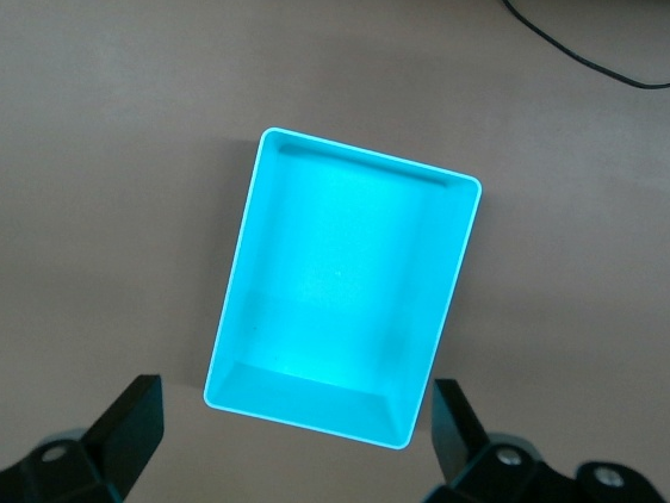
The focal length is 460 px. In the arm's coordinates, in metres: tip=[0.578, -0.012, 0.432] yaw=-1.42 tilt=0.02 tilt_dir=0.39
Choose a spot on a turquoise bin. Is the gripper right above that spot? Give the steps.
Turquoise bin: pixel (354, 235)
Spot straight below the gripper: (322, 234)
Error right in the picture ≈ 0.042 m
Error up in the picture ≈ -0.002 m
Picture right, in the arm's axes = (cos(yaw), sin(yaw)) = (cos(-1.42), sin(-1.42)) = (0.150, -0.989)
Picture up, in the arm's axes = (-sin(yaw), cos(yaw)) = (0.989, 0.150)
Move = error right × picture right + error up × picture up = 0.042 × (0.150, -0.989) + (-0.002) × (0.989, 0.150) = (0.004, -0.042) m
New position = tip + move = (0.578, -0.012) + (0.004, -0.042) = (0.582, -0.054) m
Distance to move = √(0.004² + (-0.042)²) = 0.042 m
Lined up (within 0.02 m)? 0.042 ≥ 0.02, so no
